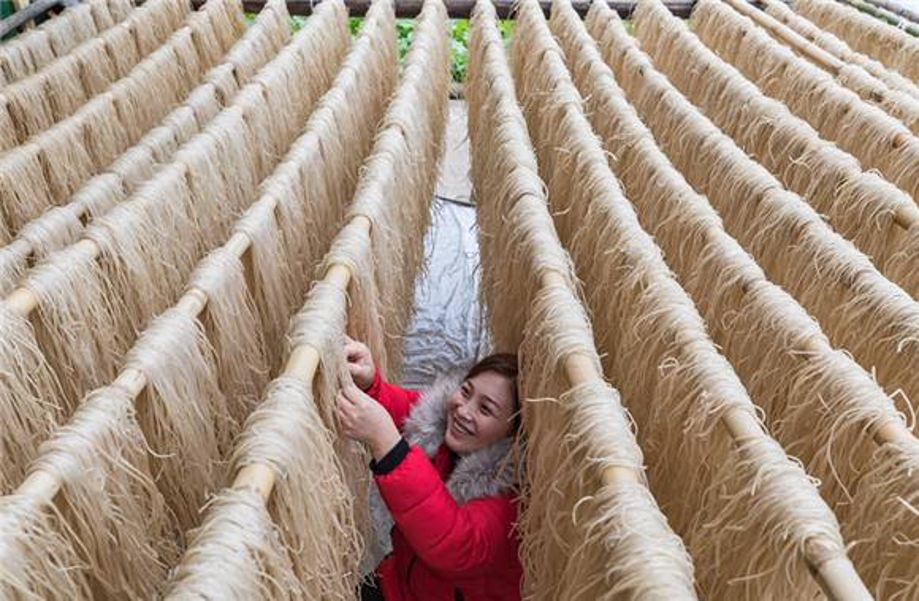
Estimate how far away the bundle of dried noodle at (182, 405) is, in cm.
113.7
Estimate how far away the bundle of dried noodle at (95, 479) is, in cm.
96.7
